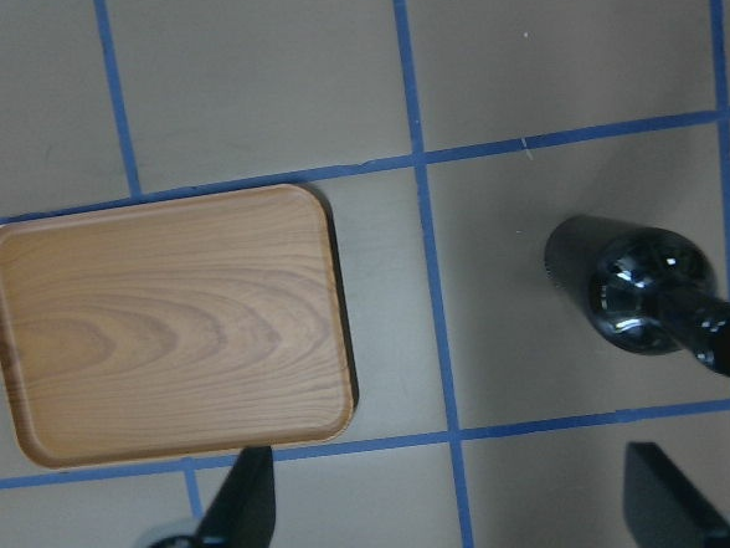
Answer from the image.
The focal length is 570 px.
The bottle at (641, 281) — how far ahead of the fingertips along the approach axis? Roughly 0.147m.
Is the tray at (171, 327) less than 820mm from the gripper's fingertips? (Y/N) Y.
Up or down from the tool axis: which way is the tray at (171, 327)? It's down.
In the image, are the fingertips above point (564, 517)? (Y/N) Y.
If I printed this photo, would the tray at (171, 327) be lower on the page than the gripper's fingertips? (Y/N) N.
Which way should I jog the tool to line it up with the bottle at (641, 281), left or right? I'm going with right.
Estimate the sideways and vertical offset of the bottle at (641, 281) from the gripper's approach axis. It's 0.115m to the right and 0.026m up.
